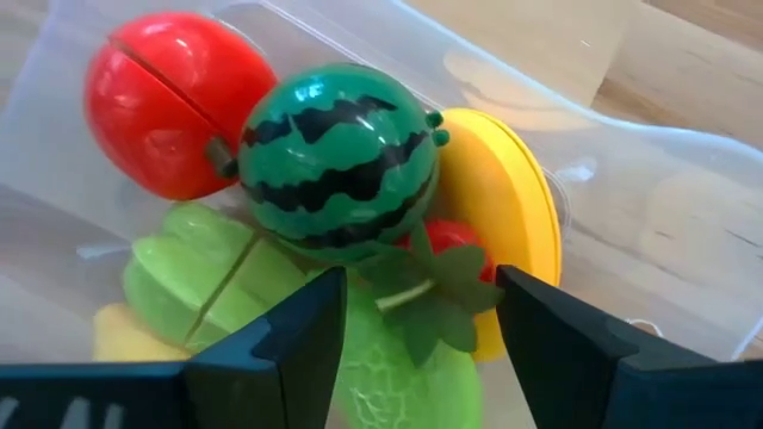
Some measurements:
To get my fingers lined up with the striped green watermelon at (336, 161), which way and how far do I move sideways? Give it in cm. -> Left by 2.3 cm.
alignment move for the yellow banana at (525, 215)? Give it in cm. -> Right by 3.4 cm, then up by 1.3 cm.
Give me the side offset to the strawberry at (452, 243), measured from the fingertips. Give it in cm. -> Right by 1.0 cm.
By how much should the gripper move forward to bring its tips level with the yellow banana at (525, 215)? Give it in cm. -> 1.9 cm.
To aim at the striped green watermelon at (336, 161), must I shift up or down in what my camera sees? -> Up.
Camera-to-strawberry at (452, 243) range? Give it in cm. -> 11.7 cm.
